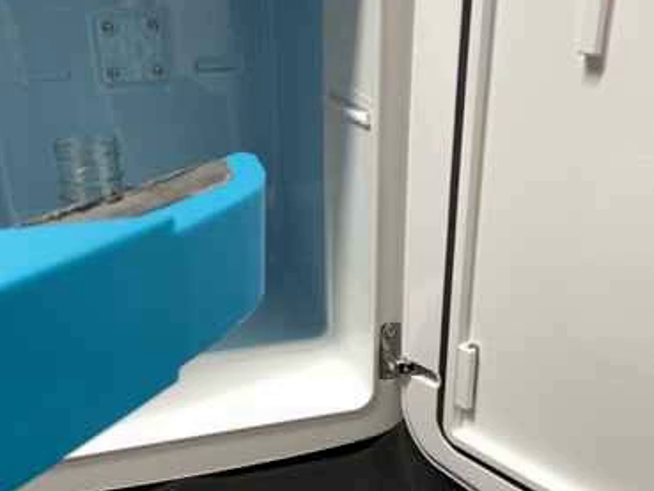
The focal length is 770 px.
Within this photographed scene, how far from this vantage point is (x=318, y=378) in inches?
17.95

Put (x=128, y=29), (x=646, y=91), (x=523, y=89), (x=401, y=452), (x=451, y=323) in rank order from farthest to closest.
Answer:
1. (x=128, y=29)
2. (x=401, y=452)
3. (x=451, y=323)
4. (x=523, y=89)
5. (x=646, y=91)

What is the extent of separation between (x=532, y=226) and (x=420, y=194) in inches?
2.31

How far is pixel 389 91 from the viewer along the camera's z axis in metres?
0.36

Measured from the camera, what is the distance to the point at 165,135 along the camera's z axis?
1.769 feet

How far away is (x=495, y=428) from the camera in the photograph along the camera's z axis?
14.86 inches

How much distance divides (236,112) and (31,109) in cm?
13.9

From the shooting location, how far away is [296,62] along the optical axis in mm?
486

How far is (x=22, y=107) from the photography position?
504 mm

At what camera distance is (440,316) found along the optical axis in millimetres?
379

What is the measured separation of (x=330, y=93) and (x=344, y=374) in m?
0.16

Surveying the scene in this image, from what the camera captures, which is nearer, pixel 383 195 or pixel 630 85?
pixel 630 85

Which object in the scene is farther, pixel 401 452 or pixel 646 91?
pixel 401 452

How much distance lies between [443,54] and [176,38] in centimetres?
23.9

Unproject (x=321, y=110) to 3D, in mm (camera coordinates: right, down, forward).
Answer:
(-3, -78, 450)

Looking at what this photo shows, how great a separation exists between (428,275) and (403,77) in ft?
0.31

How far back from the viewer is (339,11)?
0.39 meters

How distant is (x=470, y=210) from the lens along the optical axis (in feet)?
1.15

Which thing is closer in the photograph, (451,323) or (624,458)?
(624,458)

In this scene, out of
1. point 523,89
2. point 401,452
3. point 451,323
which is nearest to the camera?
point 523,89

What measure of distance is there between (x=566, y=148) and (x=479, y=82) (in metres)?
0.05

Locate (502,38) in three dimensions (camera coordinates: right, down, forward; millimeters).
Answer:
(71, -84, 322)

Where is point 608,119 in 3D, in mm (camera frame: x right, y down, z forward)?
(103, -46, 295)
